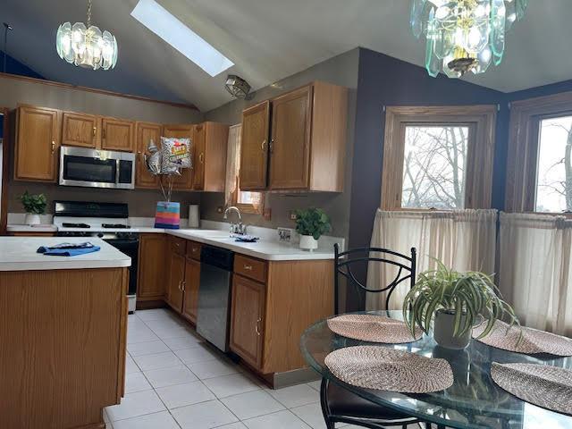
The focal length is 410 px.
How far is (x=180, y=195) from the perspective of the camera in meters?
5.41

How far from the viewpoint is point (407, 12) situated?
7.82 ft

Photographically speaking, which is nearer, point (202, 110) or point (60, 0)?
point (60, 0)

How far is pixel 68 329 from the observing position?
78.4 inches

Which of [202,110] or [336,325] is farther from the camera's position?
[202,110]

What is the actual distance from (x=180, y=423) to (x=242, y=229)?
6.95 ft

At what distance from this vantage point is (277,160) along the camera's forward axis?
10.5ft

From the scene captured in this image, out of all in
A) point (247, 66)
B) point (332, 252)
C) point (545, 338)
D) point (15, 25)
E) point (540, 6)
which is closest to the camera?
point (545, 338)

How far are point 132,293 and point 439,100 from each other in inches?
137

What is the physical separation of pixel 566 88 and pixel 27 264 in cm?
301

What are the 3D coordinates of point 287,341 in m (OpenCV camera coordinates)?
(0.01, 0.86, 2.74)

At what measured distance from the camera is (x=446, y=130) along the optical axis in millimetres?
2859

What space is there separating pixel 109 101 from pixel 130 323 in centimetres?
268

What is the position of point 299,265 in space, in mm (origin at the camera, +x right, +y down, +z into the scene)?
(93, 346, 2748)

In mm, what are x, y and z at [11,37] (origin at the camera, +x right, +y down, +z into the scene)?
(-3375, -2179, 5008)

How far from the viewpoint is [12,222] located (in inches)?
177

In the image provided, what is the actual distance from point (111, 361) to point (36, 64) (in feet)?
16.0

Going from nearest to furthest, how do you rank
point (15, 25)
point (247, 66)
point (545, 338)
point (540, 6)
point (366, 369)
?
point (366, 369), point (545, 338), point (540, 6), point (247, 66), point (15, 25)

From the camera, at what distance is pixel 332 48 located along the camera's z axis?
3035mm

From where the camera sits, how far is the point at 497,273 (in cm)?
264

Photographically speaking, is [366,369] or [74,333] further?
[74,333]

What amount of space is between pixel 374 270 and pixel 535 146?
1275mm

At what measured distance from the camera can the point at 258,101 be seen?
4.11 meters
